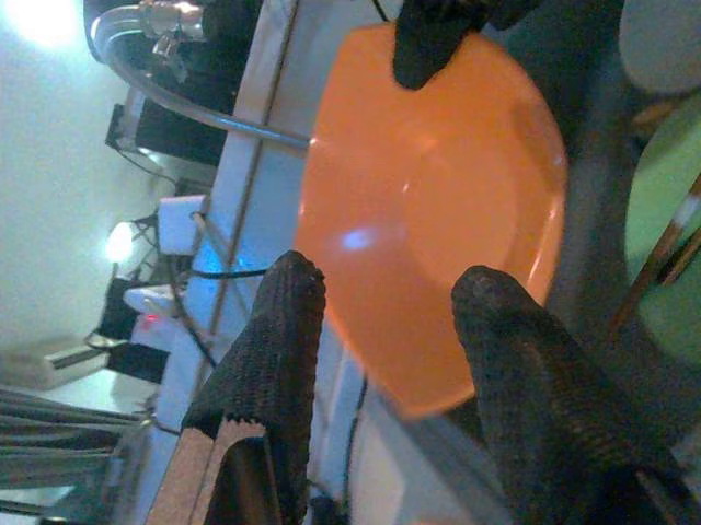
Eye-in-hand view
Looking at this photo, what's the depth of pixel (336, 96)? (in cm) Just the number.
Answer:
30.6
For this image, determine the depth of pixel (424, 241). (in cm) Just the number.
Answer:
29.8
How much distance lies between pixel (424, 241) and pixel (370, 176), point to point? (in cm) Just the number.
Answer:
6.3
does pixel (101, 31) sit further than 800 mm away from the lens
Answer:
no
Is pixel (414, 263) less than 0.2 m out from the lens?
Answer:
no
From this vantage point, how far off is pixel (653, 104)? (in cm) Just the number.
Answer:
38.4
